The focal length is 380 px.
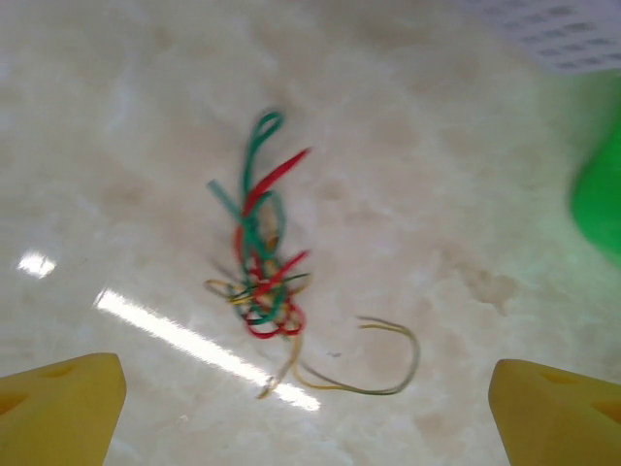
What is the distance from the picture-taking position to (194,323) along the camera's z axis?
23.0 cm

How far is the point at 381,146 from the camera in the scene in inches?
9.17

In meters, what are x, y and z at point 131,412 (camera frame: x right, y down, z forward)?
(-0.106, 0.108, 0.233)

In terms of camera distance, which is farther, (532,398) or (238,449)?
(238,449)

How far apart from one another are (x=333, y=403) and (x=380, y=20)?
24.6 centimetres

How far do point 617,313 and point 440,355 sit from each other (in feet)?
0.545

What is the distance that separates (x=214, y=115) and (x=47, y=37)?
0.277 feet

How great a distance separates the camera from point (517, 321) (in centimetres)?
29.0

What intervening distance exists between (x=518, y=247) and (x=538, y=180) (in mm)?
49

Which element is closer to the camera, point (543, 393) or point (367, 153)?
point (543, 393)

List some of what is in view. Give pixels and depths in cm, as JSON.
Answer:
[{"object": "table", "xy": [116, 146], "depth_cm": 19.8}]

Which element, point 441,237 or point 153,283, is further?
point 441,237

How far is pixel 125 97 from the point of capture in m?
0.194

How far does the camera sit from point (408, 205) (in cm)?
24.6

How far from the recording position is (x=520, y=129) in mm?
253

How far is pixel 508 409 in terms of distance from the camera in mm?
87

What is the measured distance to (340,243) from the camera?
24.1 cm

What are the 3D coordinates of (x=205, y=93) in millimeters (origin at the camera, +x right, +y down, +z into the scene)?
(-53, -76, 203)
